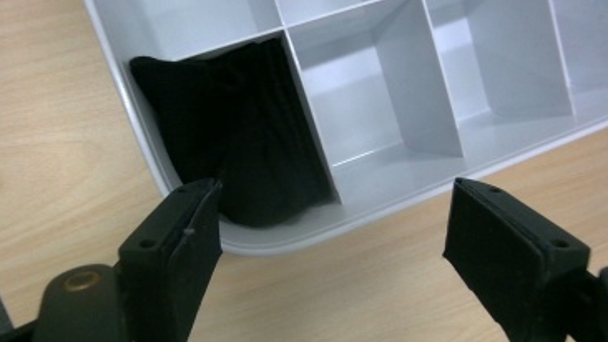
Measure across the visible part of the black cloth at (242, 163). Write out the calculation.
True size ≈ 6.9 cm
Opposite edges: (207, 60), (263, 224)
Size in pixels = sqrt((263 - 207)^2 + (224 - 60)^2) = 173 px
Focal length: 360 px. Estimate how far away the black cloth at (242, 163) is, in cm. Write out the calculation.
Depth = focal length * true size / size in pixels = 360 * 6.9 / 173 = 14.4 cm
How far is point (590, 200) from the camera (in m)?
0.251
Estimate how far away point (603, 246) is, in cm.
25.8
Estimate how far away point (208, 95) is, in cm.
13.8
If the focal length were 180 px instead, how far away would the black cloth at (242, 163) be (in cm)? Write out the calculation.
Depth = focal length * true size / size in pixels = 180 * 6.9 / 173 = 7.2 cm
